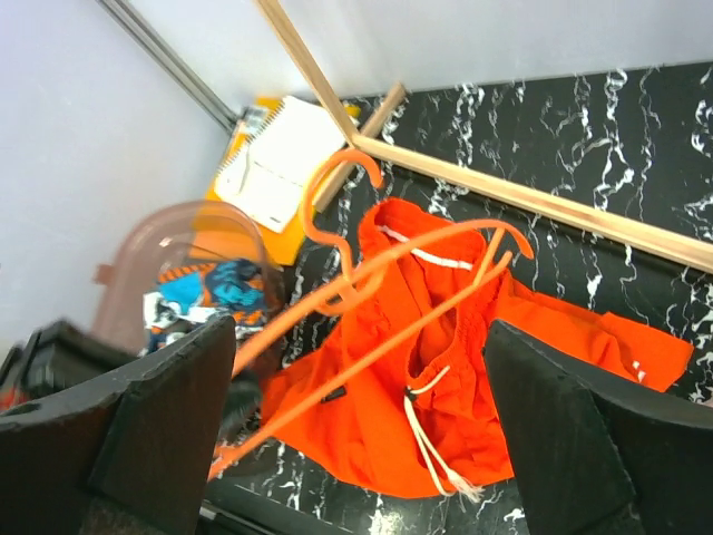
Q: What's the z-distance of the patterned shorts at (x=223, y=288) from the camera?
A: Roughly 55.4 centimeters.
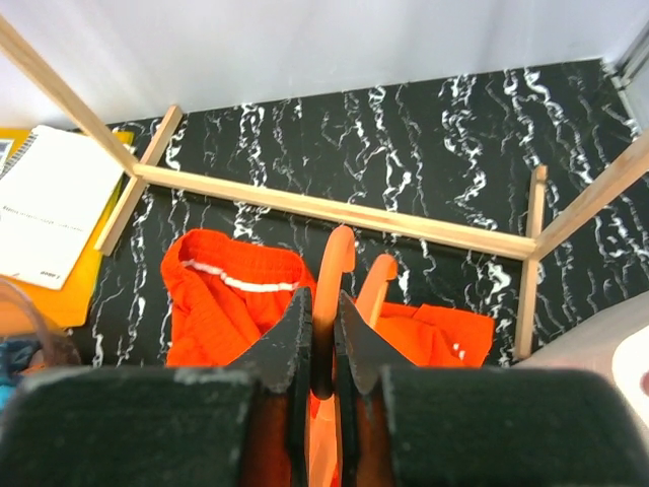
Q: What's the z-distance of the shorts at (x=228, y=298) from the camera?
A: Roughly 51.3 centimeters.
